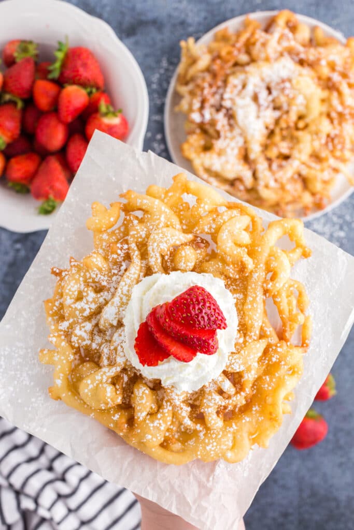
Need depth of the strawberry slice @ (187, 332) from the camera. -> 41.0 cm
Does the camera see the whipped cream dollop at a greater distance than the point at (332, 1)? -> No
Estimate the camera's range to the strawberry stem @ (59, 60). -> 60.9 cm
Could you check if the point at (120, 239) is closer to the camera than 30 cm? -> No
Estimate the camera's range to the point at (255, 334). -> 45.2 cm
